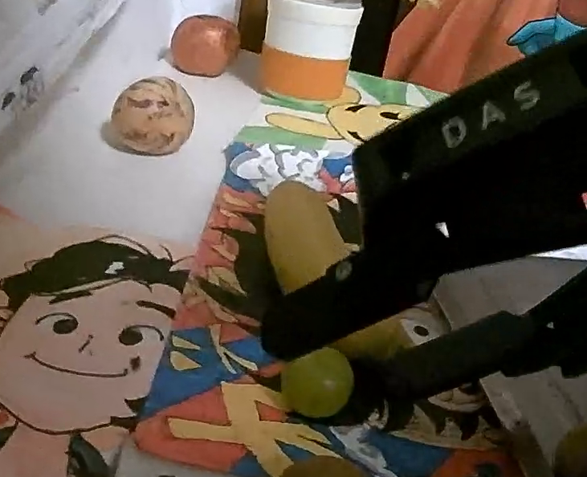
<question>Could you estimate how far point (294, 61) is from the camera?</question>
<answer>about 50.6 centimetres</answer>
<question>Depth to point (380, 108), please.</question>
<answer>about 54.8 centimetres</answer>
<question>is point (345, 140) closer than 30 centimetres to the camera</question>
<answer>no</answer>
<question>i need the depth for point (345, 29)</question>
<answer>about 50.1 centimetres</answer>
